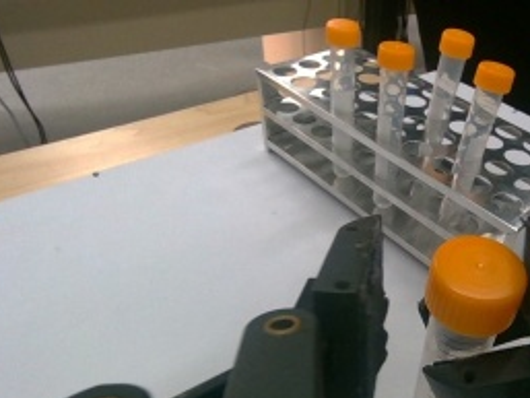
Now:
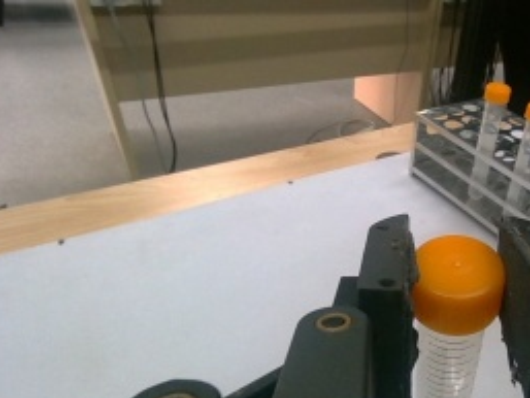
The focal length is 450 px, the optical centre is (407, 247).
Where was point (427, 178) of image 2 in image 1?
[286, 154]
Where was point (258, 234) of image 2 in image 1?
[30, 255]
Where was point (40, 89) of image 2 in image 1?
out of view
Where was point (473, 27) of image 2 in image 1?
out of view
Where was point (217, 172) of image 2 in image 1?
[1, 167]
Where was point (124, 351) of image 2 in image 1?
out of view
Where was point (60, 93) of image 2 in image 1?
out of view
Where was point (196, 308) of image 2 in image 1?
out of view
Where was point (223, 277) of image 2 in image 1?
out of view
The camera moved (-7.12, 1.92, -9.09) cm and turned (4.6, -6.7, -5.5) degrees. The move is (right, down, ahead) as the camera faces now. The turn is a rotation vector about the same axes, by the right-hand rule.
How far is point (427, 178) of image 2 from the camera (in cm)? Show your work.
Match in image 1: (286, 154)
Lens distortion: small
Corrected for the turn = (286, 154) rotated by (-4.6, 6.7, 5.5) degrees = (350, 185)
Shift in x = 350 − 427 = -77 px
Pixels from centre = 350 − 407 = -57 px
Depth = (focal length × move right − pixels from centre × move ahead) / shift = (450 × (-7.12) − (-57) × (-9.09)) / (-77) = (-3204 − 518.13) / (-77) = -3722.13 / (-77) = 48.3 cm
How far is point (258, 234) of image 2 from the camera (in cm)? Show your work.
Match in image 1: (30, 255)
Lens distortion: small
Corrected for the turn = (30, 255) rotated by (-4.6, 6.7, 5.5) degrees = (111, 258)
Shift in x = 111 − 258 = -147 px
Pixels from centre = 111 − 407 = -296 px
Depth = (focal length × move right − pixels from centre × move ahead) / shift = (450 × (-7.12) − (-296) × (-9.09)) / (-147) = (-3204 − 2690.64) / (-147) = -5894.64 / (-147) = 40.1 cm
